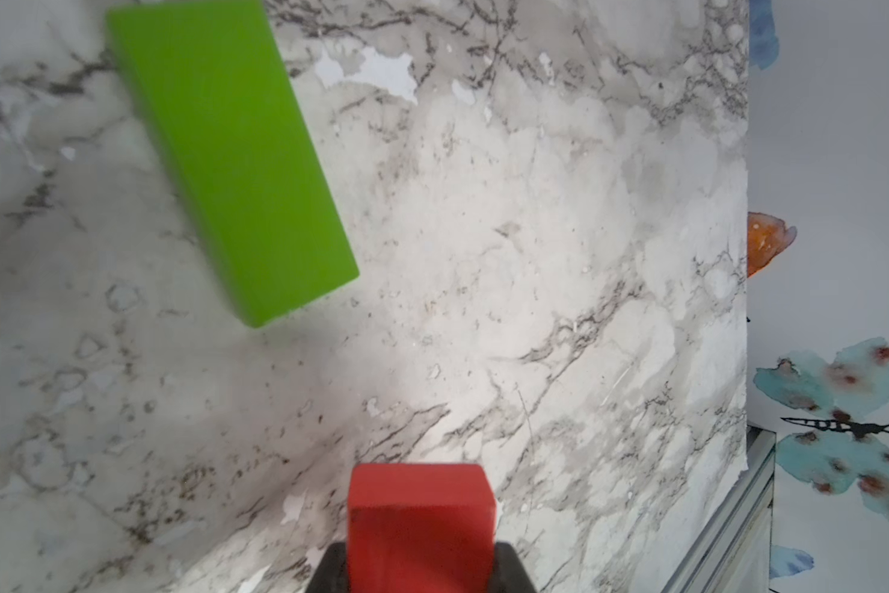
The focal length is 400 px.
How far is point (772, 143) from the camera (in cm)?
33.3
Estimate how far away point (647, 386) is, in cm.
25.5
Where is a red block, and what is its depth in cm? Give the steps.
Pixel: (419, 547)
Edges: (349, 574), (489, 574)
Size in the image = 489 - 349 = 140 px
True size ≈ 2.7 cm
Depth = focal length · true size / size in the image = 400 · 2.7 / 140 = 7.7 cm
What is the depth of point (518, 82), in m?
0.159
